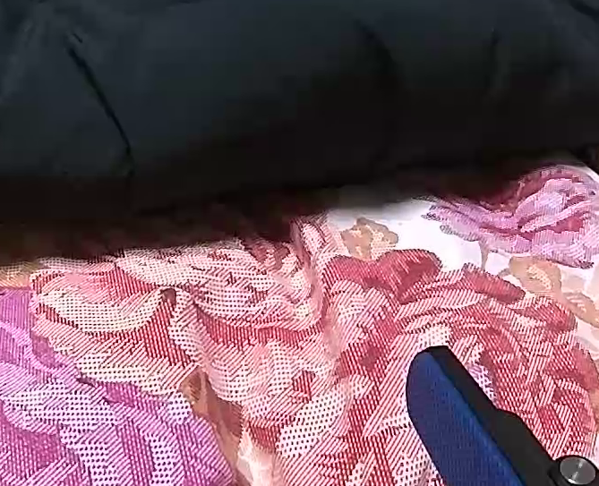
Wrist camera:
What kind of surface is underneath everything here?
It is a fabric surface printed with large flowers in pink, red and purple.
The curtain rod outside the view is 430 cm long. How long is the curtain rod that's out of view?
430 cm
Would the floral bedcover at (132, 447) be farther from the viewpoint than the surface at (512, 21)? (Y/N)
N
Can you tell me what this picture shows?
A dark, puffy piece of fabric lies across a colourful flower-patterned cloth, with a blue and black gripper finger reaching in from the lower right.
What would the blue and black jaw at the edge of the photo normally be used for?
It is normally used for gripping and picking things up.
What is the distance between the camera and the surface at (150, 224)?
231 mm
